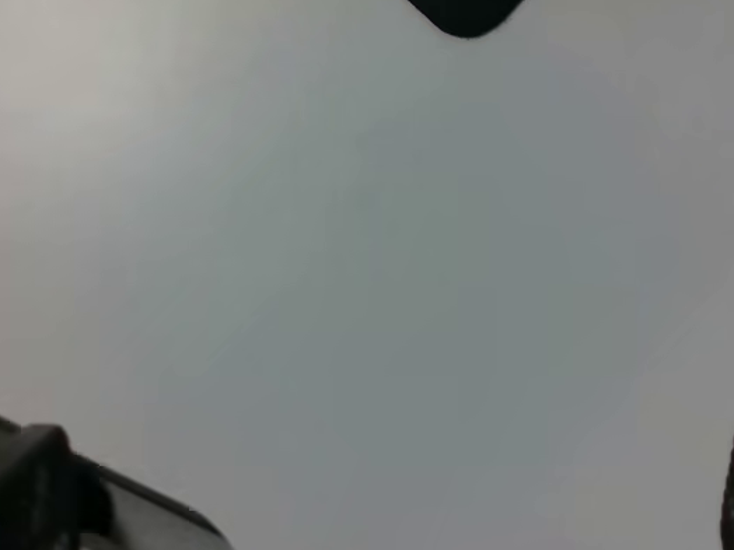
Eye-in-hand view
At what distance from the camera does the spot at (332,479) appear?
Approximately 366 millimetres.
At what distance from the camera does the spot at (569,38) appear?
Approximately 378 millimetres.
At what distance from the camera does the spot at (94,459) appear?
Approximately 373 millimetres.
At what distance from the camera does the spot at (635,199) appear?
Approximately 369 millimetres.
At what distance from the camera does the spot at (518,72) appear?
Approximately 379 millimetres.
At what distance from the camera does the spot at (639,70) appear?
Approximately 375 millimetres.
